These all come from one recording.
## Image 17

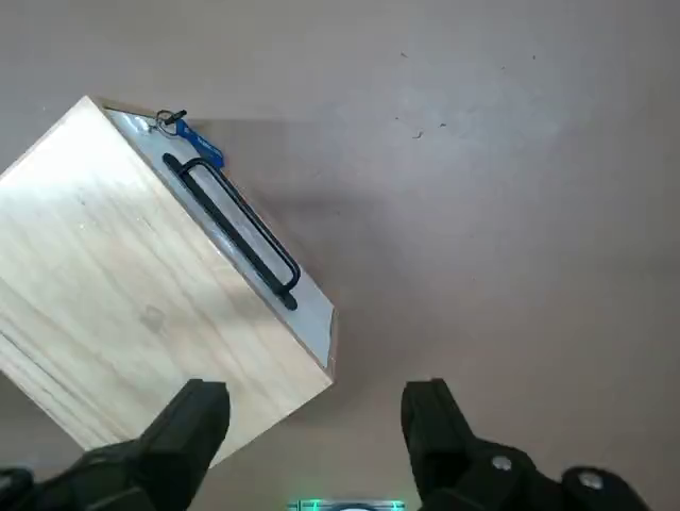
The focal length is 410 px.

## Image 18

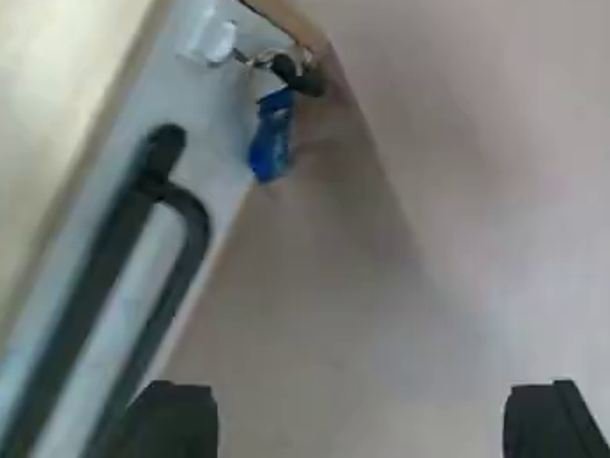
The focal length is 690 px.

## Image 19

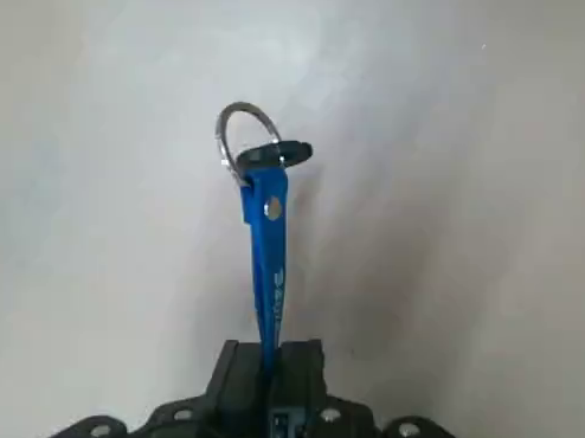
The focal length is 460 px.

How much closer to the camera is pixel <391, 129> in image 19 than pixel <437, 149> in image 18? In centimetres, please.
14.5 centimeters
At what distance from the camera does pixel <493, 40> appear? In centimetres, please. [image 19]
24.6 centimeters
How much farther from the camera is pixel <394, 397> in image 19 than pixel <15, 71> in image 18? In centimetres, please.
5.1 centimeters
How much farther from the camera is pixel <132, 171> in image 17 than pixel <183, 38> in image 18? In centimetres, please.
12.4 centimeters
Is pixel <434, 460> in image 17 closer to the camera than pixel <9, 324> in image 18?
yes
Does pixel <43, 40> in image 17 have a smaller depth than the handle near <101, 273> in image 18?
no
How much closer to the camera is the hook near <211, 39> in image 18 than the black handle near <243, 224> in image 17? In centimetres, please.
20.3 centimeters
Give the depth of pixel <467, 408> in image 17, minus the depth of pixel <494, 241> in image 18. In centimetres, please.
25.2 centimeters
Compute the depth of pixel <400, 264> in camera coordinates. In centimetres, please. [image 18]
40.9 centimeters
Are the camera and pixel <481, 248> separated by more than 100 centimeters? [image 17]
no
